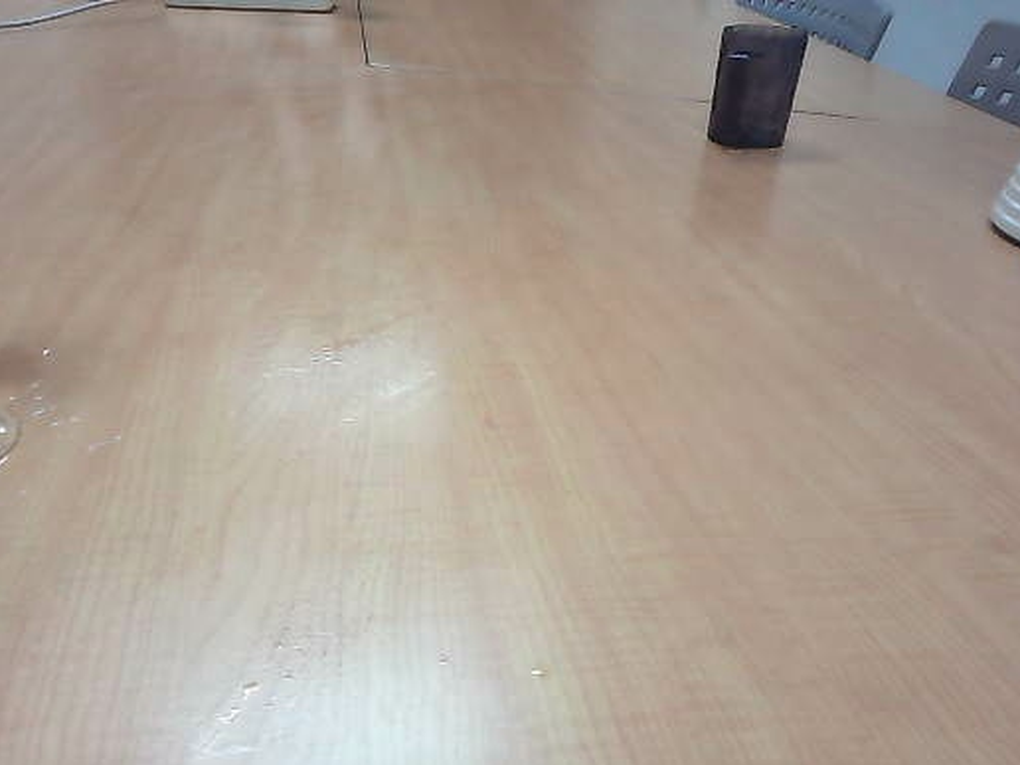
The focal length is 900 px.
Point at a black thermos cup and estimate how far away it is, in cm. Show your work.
Location: (760, 58)
Endpoints: (717, 80), (793, 92)
Span in the image = √((793 - 717)² + (92 - 80)²) = 77 px
Real span ≈ 7.1 cm
Distance = focal length · real span / span in the image = 900 · 7.1 / 77 = 83.0 cm
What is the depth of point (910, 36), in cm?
121.5
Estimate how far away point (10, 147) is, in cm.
78.9
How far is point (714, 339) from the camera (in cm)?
51.2
